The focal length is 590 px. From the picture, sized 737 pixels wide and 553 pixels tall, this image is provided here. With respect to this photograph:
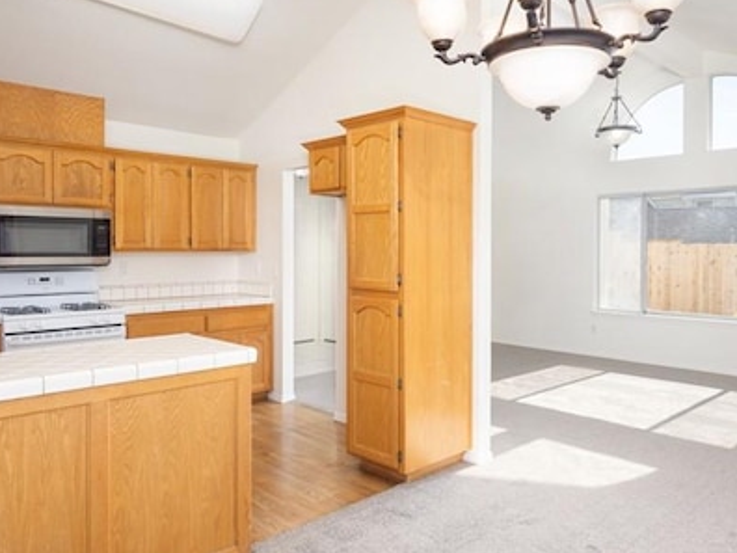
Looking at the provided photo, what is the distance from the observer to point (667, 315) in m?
6.73

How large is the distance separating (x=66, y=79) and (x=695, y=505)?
16.5ft

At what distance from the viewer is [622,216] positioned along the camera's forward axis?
728 cm

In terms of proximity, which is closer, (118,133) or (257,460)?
(257,460)

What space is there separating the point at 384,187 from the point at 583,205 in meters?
4.89

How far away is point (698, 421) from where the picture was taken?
442cm

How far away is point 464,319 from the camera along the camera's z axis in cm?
367

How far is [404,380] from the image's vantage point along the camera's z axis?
332cm

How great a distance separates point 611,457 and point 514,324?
15.5 feet

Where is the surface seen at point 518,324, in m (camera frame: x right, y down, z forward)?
(2.17, 0.70, 8.31)

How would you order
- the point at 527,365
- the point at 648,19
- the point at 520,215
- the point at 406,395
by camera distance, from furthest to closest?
the point at 520,215, the point at 527,365, the point at 406,395, the point at 648,19

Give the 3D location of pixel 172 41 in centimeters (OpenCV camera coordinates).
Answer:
(-143, -173, 447)

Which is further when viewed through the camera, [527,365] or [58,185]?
[527,365]

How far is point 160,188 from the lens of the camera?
5.11m

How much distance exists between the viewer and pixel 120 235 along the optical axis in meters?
4.92

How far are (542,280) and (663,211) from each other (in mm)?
1824

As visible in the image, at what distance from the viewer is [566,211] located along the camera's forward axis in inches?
301

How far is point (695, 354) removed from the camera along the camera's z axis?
6.37 meters

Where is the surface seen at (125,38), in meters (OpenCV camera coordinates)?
(-1.71, -1.69, 4.33)

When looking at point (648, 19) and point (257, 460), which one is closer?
point (648, 19)

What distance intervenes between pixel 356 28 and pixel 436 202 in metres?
1.87

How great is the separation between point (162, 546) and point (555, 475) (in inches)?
86.2

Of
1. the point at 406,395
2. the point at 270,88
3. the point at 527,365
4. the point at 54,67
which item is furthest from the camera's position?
the point at 527,365
